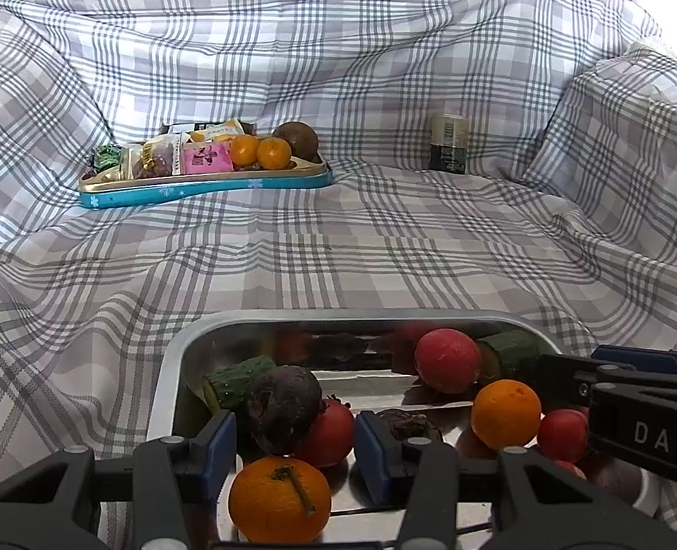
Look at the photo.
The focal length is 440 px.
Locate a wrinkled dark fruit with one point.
(283, 408)
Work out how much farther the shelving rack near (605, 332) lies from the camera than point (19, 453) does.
No shelving rack in view, so I can't say.
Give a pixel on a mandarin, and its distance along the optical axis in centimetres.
(280, 499), 15.1 cm
